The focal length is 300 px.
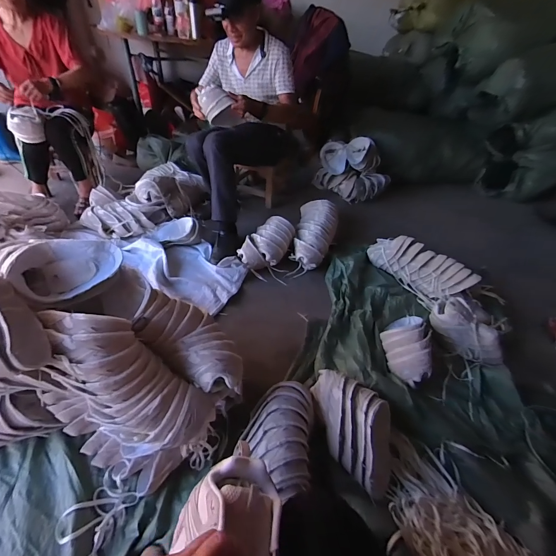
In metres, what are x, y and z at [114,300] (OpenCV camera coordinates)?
(-0.455, 0.064, 0.851)

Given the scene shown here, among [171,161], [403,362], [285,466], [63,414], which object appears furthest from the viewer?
[171,161]

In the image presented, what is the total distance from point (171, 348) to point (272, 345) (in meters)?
0.489

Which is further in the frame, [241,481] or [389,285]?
[389,285]

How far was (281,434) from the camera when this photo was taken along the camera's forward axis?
0.715m

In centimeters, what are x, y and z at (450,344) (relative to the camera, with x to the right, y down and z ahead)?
(68.9, 26.6, 122.0)

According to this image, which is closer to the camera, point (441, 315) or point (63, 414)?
point (63, 414)

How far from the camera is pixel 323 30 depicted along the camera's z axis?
1863 millimetres

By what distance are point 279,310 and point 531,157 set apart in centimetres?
214.9

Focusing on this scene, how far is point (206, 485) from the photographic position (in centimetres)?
40.3

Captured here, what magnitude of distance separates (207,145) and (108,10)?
5.190 ft

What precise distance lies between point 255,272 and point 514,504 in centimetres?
115.9

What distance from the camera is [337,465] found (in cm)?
78.5

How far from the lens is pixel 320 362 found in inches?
41.01

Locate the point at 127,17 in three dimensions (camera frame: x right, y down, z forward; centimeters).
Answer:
(-102.1, -176.6, 206.5)

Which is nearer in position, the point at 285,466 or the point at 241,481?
the point at 241,481

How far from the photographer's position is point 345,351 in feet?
3.588

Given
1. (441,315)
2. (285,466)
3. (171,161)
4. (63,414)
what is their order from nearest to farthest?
1. (285,466)
2. (63,414)
3. (441,315)
4. (171,161)

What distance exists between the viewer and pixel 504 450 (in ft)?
2.902

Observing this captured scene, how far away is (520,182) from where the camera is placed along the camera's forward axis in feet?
7.220

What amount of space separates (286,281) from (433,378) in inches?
27.94

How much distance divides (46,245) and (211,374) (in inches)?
20.38

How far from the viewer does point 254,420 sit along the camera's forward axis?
0.791 m
